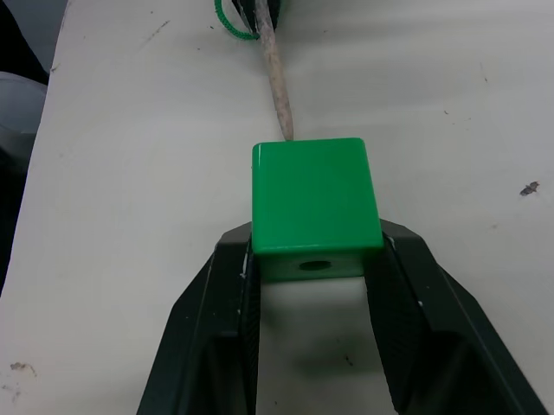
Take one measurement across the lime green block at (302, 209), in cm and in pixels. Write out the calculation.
Physical size: about 2.8 cm
Edges: (253, 213), (375, 205)
Size in the image = sqrt((375 - 253)^2 + (213 - 205)^2) = 122 px
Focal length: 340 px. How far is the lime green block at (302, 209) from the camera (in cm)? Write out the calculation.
Depth = focal length * physical size / size in the image = 340 * 2.8 / 122 = 7.8 cm
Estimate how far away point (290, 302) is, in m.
0.094
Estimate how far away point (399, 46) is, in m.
0.136
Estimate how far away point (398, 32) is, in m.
0.140
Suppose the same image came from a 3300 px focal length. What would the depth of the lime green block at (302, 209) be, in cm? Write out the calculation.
Depth = focal length * physical size / size in the image = 3300 * 2.8 / 122 = 75.7 cm
